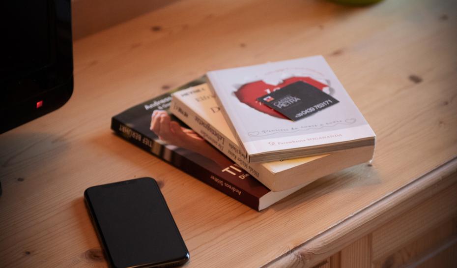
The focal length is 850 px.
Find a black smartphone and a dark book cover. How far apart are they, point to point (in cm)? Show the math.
Black smartphone: pixel (135, 224), depth ≈ 83.6 cm
Dark book cover: pixel (189, 157), depth ≈ 90.1 cm
Gap in the image plane ≈ 8.2 cm
Depth gap = 90.1 − 83.6 = 6.5 cm
Distance = √(gap in the image plane² + depth gap²) = √(8.2² + 6.5²) = 10.5 cm
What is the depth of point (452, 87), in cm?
104.1
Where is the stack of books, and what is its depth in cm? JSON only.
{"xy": [255, 129], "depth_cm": 87.9}
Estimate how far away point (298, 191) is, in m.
0.89
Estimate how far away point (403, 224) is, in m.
0.94
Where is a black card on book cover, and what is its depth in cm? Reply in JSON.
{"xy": [298, 101], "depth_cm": 92.2}
